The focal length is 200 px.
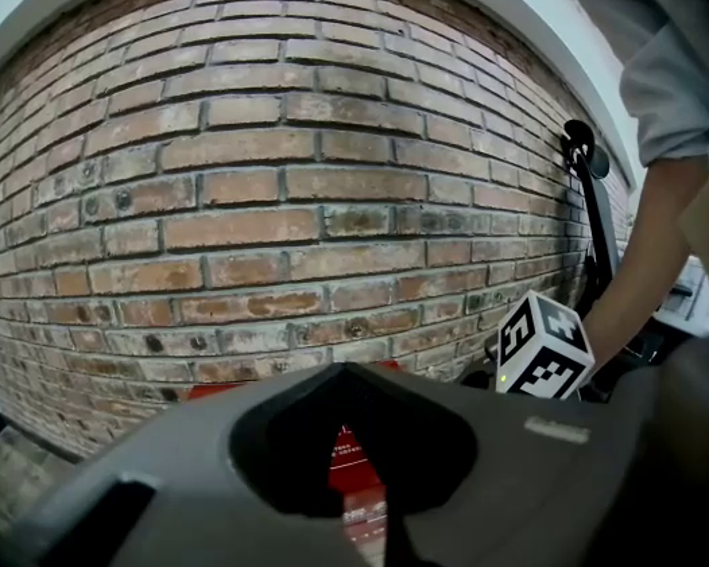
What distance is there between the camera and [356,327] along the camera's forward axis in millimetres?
353

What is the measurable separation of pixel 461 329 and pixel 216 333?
1.613 feet

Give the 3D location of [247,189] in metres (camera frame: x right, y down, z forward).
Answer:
(-0.148, -0.131, 0.241)

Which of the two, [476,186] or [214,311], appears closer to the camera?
[214,311]

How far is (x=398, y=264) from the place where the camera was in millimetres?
345

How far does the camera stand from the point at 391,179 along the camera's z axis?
0.302 meters

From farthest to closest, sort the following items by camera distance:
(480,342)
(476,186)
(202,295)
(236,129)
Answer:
1. (480,342)
2. (476,186)
3. (202,295)
4. (236,129)

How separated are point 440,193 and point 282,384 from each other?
0.378m

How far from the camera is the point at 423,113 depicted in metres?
0.287

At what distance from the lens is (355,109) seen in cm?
25.3

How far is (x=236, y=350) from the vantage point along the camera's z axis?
29.7 cm

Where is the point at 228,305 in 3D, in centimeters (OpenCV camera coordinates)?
(-19.0, 3.6, 27.5)

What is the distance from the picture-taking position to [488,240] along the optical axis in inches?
15.84

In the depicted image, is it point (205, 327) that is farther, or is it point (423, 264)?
point (423, 264)

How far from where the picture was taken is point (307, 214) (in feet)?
0.911

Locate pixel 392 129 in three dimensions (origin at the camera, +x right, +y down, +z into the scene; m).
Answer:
(0.068, -0.251, 0.280)

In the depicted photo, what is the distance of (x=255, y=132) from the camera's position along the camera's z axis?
0.222m

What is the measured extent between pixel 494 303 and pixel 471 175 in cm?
30.8

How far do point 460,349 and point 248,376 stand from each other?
462 mm

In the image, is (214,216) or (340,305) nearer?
(214,216)

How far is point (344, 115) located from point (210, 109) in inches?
7.97

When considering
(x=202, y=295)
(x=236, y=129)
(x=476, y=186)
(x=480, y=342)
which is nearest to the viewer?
(x=236, y=129)

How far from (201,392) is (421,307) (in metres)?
0.411
